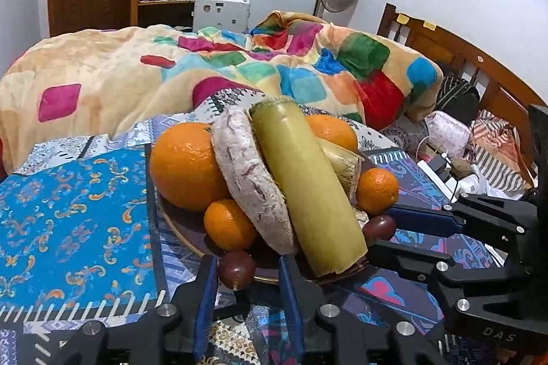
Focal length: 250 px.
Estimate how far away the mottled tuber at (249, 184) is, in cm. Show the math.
True size ≈ 2.3 cm
Edge pixels: (230, 193), (271, 175)
Size in the image = sqrt((271 - 230)^2 + (193 - 175)^2) = 45 px
Depth = focal length * true size / size in the image = 250 * 2.3 / 45 = 12.8 cm
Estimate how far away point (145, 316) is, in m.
0.073
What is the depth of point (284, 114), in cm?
14.5
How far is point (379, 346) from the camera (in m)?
0.062
